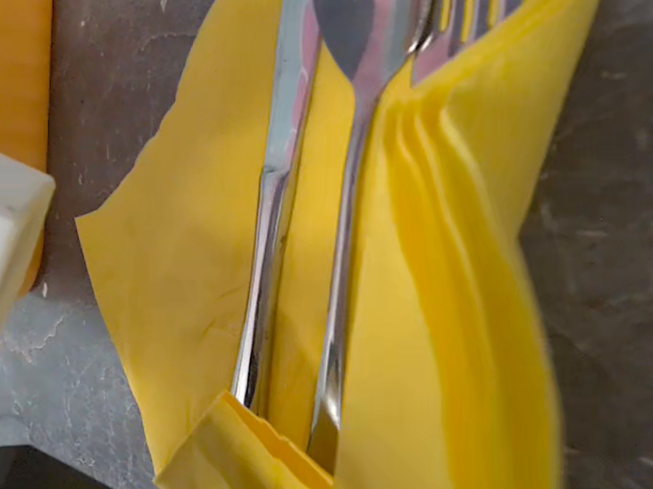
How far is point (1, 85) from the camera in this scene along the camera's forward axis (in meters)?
0.279

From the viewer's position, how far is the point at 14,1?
0.921 ft

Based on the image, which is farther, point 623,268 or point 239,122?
point 239,122

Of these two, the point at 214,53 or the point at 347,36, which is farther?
the point at 214,53

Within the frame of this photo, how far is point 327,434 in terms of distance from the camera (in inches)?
6.18

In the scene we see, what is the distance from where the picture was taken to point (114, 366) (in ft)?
0.810

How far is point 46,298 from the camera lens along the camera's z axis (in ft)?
1.003

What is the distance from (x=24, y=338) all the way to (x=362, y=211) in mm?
265

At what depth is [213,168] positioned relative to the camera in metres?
0.192

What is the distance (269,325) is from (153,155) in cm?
8.6

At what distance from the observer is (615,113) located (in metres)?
0.117

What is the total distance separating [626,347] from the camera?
4.49 inches

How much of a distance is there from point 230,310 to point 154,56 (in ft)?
0.338

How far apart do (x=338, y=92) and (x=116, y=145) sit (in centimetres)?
12.8

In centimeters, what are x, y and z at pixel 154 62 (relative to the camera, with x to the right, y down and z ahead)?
(-6.7, -6.5, 22.6)

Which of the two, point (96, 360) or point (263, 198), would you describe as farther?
point (96, 360)

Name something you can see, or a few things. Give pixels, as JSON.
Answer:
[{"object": "paper napkin", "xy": [437, 322]}]

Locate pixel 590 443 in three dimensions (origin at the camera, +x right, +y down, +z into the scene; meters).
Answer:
(0.045, 0.034, 0.117)
